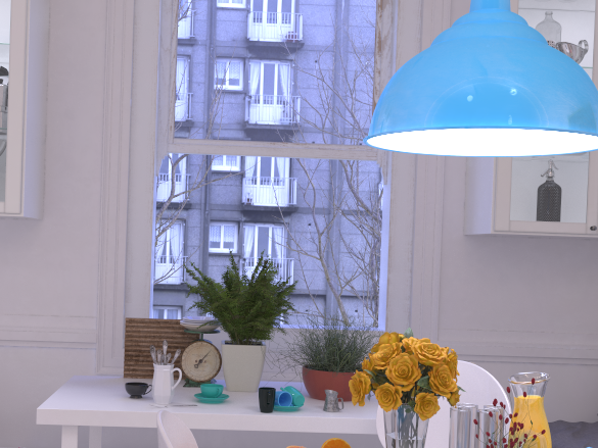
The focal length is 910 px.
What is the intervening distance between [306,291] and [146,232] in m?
3.48

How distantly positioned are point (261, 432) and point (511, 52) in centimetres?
234

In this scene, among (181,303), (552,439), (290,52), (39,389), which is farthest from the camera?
(181,303)

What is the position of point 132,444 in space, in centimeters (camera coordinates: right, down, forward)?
(-71, 94, 380)

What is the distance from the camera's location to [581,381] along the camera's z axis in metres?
3.97

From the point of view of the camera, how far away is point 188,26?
158 inches

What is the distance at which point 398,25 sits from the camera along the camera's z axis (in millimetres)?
3977

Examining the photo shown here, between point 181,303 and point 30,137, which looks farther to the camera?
point 181,303

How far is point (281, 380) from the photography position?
3.86 metres

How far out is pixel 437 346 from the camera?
194cm

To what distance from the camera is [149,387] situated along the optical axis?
10.8 feet

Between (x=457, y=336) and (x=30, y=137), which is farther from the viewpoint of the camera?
(x=457, y=336)

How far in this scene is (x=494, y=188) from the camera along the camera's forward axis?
357cm

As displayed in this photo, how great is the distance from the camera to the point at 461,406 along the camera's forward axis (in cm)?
202

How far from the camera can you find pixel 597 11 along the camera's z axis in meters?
3.61

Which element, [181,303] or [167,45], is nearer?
[167,45]

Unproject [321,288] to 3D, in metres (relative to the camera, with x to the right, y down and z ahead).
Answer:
(0.18, 0.52, 7.25)

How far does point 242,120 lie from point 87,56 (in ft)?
2.37

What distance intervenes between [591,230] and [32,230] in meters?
2.26

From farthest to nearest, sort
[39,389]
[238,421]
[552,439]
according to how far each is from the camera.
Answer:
[39,389] → [552,439] → [238,421]

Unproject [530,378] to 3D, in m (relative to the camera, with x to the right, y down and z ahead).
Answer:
(0.51, 0.34, 2.02)

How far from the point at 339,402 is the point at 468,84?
5.02 ft

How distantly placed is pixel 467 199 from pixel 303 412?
1408 mm
